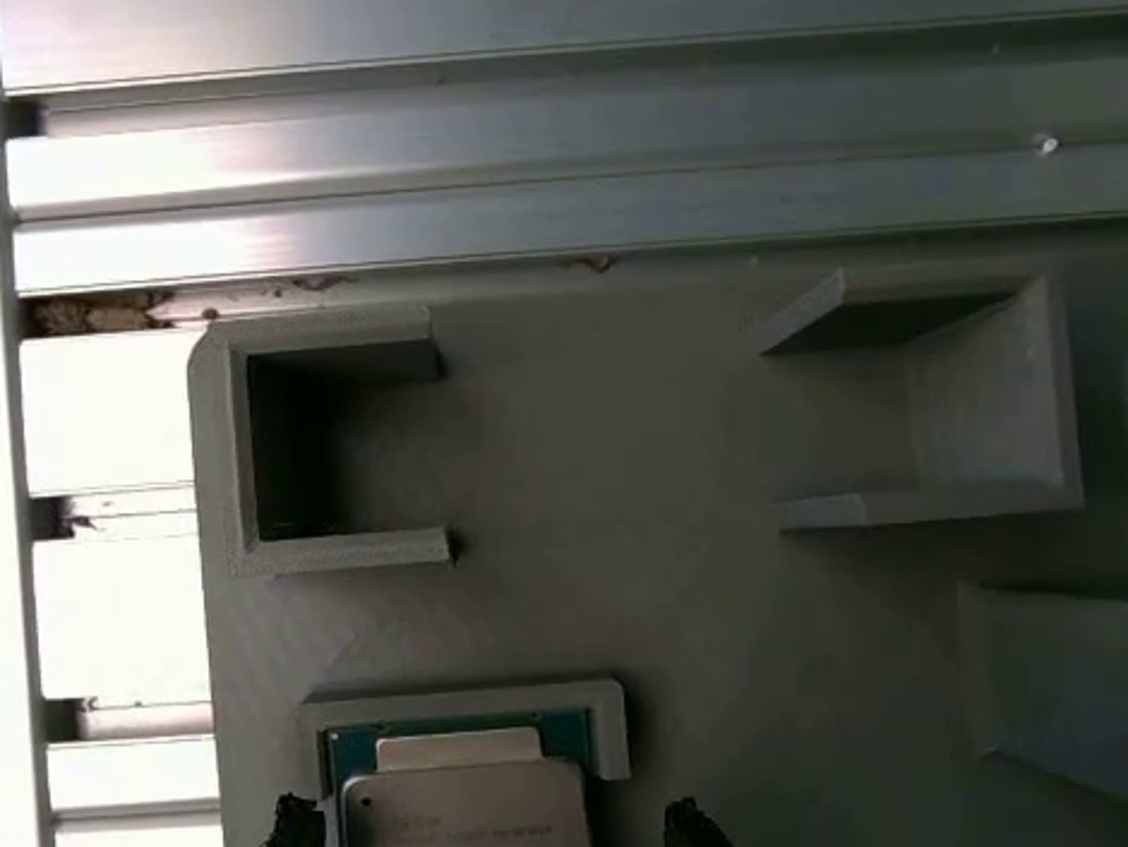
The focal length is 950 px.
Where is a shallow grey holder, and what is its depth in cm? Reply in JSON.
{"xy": [975, 341], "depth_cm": 15.3}
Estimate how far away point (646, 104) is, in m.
0.18
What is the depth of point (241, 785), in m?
0.18
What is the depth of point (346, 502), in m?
0.18
